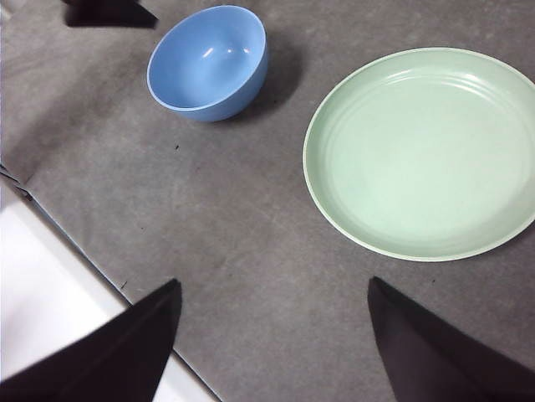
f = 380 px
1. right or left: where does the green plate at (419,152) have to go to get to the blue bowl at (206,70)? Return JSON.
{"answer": "left"}
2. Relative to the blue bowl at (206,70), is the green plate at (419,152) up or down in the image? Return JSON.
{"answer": "down"}
